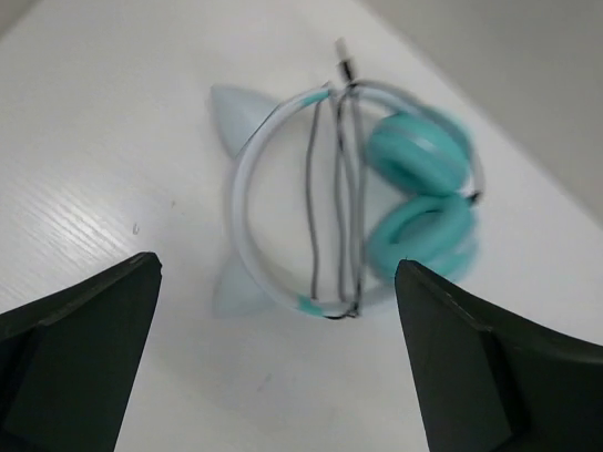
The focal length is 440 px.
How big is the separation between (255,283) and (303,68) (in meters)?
0.190

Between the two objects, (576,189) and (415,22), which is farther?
(576,189)

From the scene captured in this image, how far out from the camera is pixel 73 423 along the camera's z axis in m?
0.093

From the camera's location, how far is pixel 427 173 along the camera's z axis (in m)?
0.332

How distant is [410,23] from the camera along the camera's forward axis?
382mm

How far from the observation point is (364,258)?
0.383 metres

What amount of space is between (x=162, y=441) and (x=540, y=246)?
397mm

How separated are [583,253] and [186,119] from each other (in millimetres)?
429

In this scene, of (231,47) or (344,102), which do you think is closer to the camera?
(231,47)

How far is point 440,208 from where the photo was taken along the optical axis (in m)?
0.339

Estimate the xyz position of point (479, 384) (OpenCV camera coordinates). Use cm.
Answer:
(3.3, 3.0, 8.2)

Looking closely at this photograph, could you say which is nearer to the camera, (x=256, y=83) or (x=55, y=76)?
(x=55, y=76)

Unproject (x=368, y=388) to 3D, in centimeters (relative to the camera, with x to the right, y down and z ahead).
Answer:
(5.7, 13.9, 37.6)

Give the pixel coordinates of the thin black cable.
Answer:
(339, 202)

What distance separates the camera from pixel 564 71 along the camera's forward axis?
1.086ft

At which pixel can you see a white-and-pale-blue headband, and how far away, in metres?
[239, 209], 0.347 metres

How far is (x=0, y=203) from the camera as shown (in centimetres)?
29.4

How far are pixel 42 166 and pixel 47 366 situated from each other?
10.60 inches

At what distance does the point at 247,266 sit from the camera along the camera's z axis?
342 mm
